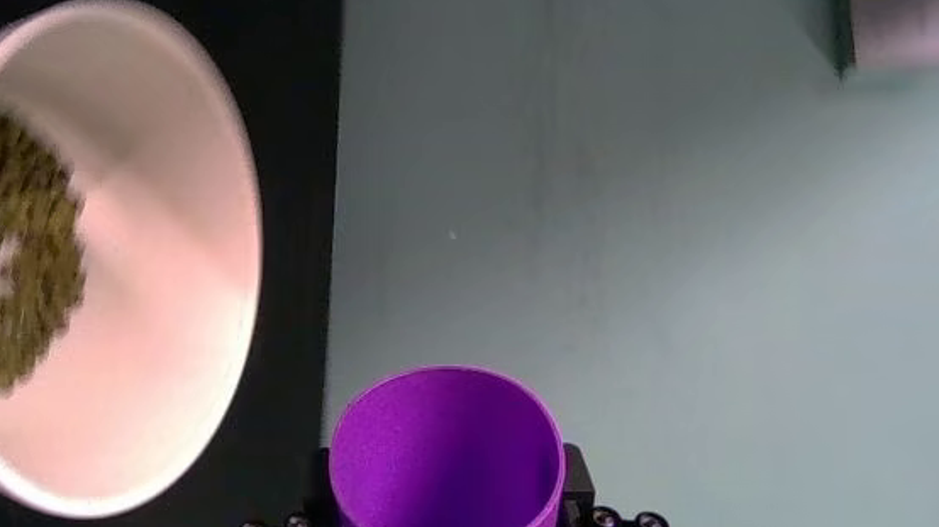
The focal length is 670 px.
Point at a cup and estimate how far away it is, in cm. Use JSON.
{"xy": [104, 77], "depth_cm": 19.8}
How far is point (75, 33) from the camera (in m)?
0.165
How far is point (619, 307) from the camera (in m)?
0.742
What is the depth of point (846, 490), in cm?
66.5
